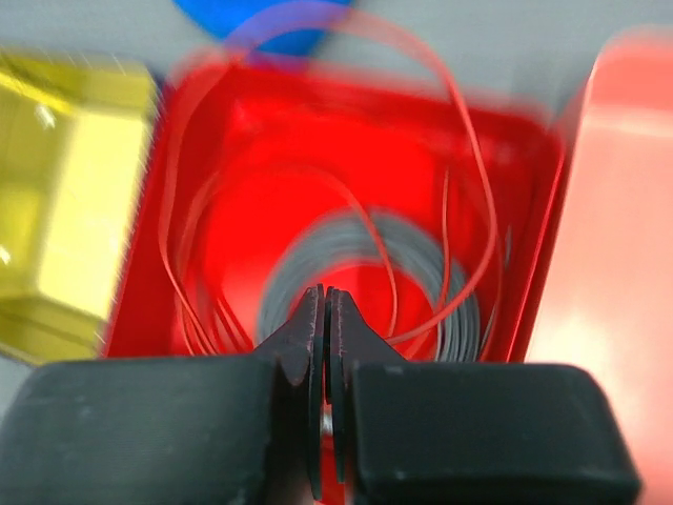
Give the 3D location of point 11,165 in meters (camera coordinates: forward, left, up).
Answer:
(0.293, 0.236, 0.062)

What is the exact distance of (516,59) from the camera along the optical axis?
22.0cm

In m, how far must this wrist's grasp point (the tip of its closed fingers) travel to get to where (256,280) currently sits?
0.108

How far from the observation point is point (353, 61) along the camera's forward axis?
24.1 cm

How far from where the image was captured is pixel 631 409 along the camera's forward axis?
3.2 centimetres

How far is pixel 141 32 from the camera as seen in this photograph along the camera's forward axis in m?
0.279

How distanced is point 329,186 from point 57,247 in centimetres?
19.6

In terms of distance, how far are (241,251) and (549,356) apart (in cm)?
17.9

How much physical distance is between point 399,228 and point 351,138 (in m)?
0.060

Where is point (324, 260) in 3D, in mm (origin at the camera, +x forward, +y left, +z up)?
(232, 8, -5)

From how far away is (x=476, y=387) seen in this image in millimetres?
33

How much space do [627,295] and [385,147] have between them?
0.471ft

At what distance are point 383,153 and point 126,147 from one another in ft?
0.564

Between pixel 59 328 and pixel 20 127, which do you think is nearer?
pixel 59 328

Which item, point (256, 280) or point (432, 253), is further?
point (256, 280)

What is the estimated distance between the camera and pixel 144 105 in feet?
0.882

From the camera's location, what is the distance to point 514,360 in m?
0.158

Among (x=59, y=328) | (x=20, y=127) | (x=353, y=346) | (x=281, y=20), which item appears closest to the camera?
(x=353, y=346)

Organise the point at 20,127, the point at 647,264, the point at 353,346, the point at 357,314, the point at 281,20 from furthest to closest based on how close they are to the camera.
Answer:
the point at 20,127
the point at 281,20
the point at 647,264
the point at 357,314
the point at 353,346

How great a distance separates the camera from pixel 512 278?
0.647ft

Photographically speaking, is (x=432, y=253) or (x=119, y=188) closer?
(x=432, y=253)

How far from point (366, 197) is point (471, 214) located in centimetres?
5.8

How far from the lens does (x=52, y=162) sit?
28.9 centimetres

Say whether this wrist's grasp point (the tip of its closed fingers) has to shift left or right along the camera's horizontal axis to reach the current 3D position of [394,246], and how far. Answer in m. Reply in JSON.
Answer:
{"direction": "right", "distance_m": 0.034}

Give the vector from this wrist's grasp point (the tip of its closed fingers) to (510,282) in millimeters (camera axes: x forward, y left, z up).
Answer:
(51, -87, 3)

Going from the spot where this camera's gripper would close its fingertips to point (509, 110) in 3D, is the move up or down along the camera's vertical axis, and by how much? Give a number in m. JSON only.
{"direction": "up", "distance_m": 0.079}

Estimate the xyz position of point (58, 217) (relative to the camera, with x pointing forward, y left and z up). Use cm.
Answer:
(28.2, 19.4, 2.4)
